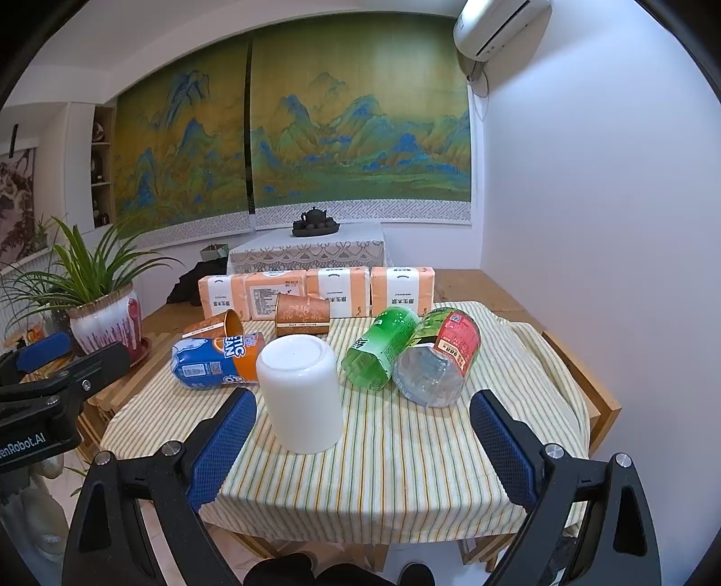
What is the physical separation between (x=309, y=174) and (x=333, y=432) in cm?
177.5

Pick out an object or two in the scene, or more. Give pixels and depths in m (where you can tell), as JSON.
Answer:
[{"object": "green bottle", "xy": [381, 347], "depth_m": 0.314}, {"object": "clear red-labelled bottle", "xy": [439, 356]}]

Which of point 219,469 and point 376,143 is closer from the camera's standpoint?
point 219,469

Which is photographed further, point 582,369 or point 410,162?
point 410,162

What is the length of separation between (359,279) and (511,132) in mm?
1396

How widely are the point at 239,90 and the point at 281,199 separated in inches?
36.86

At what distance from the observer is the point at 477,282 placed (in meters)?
1.65

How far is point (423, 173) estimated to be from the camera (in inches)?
64.32

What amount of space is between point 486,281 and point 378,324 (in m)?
1.51

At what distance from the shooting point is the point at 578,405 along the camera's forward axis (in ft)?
0.90

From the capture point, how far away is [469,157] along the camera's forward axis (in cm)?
156.0

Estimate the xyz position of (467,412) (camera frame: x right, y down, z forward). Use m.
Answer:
(0.116, 0.111, 0.277)

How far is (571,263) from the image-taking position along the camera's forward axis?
2.795 feet

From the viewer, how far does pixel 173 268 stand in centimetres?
189.7

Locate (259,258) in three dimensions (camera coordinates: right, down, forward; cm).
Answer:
(-45.9, -24.5, 117.9)

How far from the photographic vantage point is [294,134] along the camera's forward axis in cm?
153.2

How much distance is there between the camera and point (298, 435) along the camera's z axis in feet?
0.76

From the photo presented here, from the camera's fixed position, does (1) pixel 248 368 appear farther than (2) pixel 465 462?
Yes
